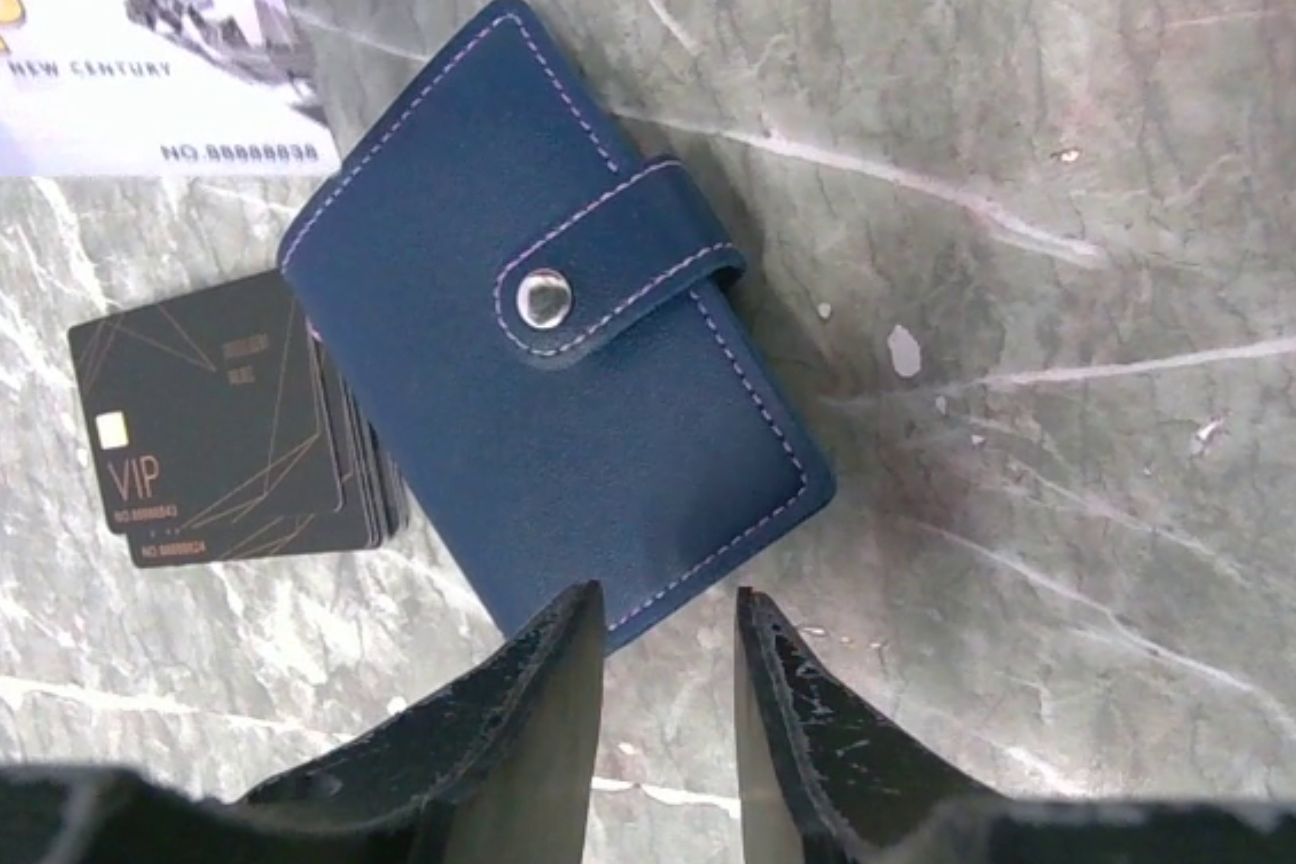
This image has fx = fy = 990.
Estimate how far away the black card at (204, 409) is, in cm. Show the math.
Actual span ~ 5.4 cm
Edges: (179, 297), (230, 523)
Span in pixels = sqrt((230 - 179)**2 + (523 - 297)**2) = 232 px
Distance = focal length * actual span / span in pixels = 990 * 5.4 / 232 = 23.0 cm
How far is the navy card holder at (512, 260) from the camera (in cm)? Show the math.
Actual span ~ 10.1 cm
Edges: (397, 98), (712, 582)
Span in pixels = sqrt((712 - 397)**2 + (582 - 98)**2) = 577 px
Distance = focal length * actual span / span in pixels = 990 * 10.1 / 577 = 17.3 cm
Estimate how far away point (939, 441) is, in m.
0.162
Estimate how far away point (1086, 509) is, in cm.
15.4
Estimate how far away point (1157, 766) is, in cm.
15.5
